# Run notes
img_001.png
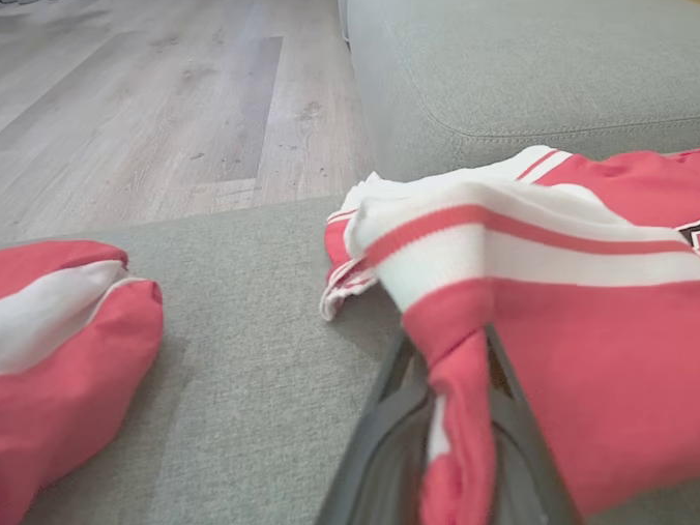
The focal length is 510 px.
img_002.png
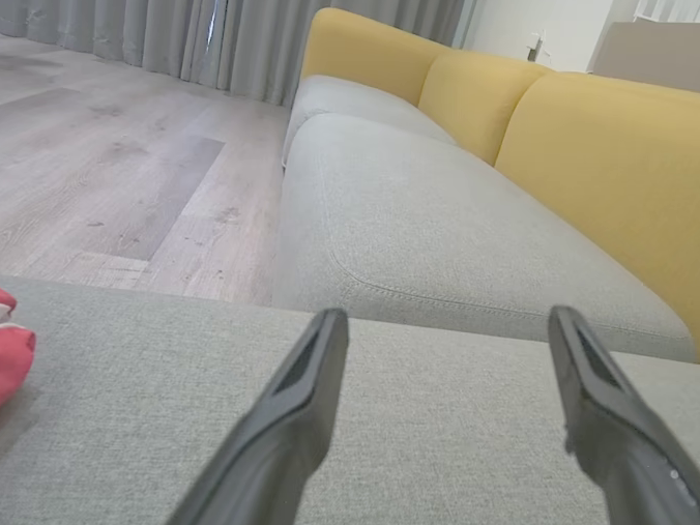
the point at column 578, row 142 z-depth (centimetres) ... 114.2
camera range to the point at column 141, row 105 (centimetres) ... 249.8
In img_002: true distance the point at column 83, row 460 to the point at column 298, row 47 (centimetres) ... 348.3
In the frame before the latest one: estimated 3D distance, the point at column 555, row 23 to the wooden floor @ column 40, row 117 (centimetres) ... 149.7
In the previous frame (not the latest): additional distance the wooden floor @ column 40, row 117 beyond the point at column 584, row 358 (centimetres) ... 147.8
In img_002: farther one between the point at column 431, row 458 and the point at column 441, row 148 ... point at column 441, row 148
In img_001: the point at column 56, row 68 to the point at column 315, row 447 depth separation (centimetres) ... 182.1
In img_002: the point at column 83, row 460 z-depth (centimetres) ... 21.3
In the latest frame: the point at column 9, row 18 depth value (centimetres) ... 319.3
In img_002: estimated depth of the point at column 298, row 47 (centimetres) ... 337.4
